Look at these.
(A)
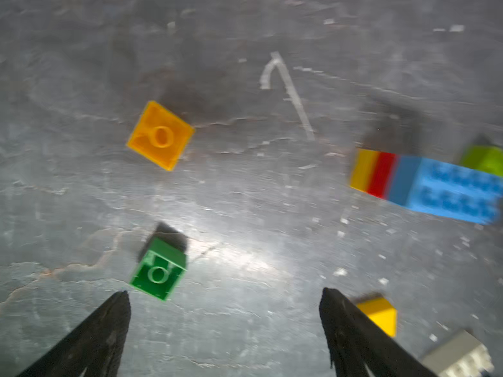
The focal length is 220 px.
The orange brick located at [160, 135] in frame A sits 0.142m from the camera.
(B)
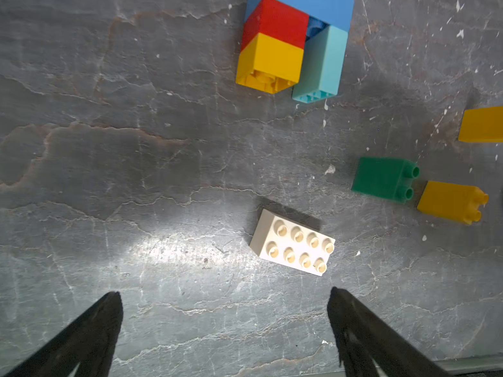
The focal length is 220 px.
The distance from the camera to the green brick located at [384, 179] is 0.176m.
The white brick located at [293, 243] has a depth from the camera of 0.166m.
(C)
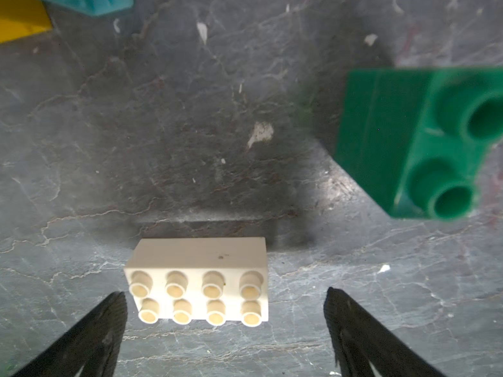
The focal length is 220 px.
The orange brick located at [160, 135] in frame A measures 0.033m across.
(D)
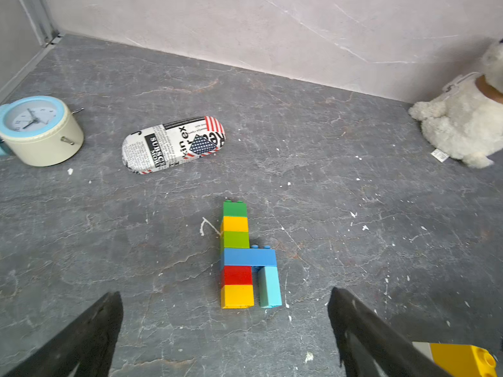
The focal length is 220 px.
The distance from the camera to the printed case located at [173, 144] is 0.318m.
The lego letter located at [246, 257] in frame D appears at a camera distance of 0.255m.
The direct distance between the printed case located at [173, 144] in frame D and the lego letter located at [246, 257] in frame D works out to 0.180m.
